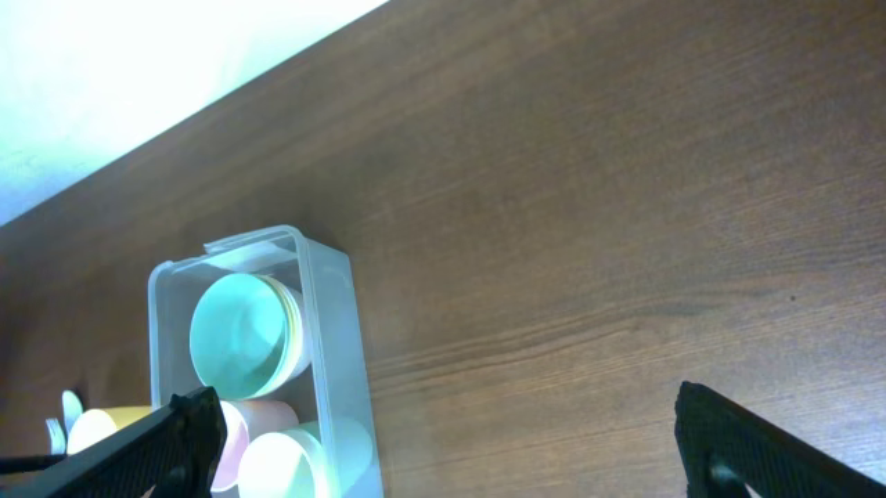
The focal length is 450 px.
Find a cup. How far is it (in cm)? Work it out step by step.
Position in the image: (251, 352)
Edge pixels: (249, 274), (249, 397)
Span in the image = 397 - 274 = 123 px
Real span ~ 11.7 cm
Depth = focal length * real span / span in the image = 450 * 11.7 / 123 = 42.8 cm
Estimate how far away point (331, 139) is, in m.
0.513
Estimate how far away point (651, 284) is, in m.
0.371
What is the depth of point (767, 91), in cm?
36.3
